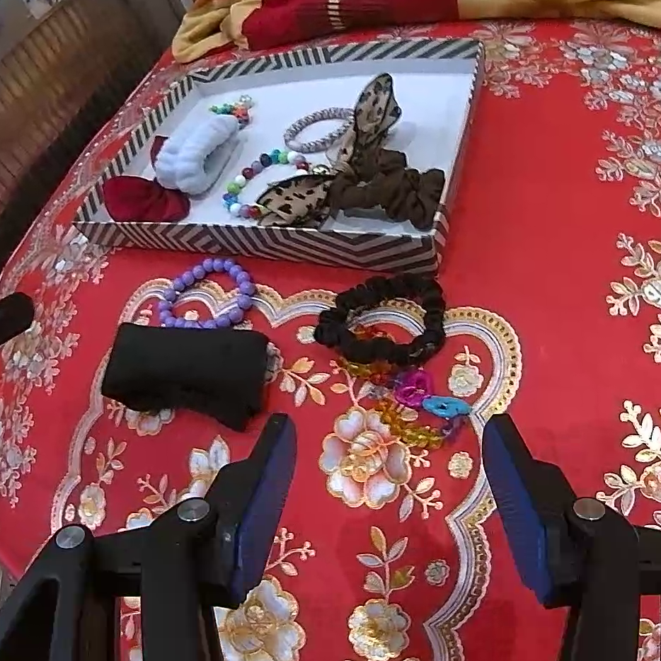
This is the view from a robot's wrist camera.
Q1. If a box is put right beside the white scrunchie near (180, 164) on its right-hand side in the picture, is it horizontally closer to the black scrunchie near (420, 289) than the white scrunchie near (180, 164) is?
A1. Yes

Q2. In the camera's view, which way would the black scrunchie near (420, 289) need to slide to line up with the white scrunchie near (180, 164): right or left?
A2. Left

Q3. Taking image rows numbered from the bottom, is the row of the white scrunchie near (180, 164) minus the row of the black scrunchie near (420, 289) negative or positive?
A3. Positive

